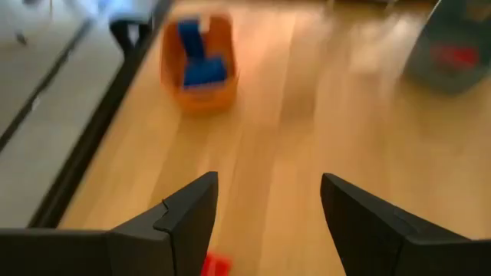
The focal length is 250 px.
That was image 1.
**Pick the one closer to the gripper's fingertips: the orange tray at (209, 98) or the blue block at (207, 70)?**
orange tray

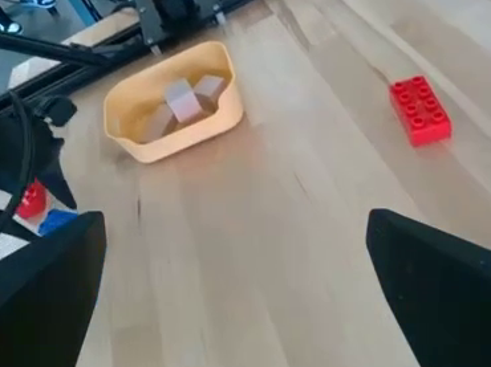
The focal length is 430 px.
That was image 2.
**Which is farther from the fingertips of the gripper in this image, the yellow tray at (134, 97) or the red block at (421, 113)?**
yellow tray

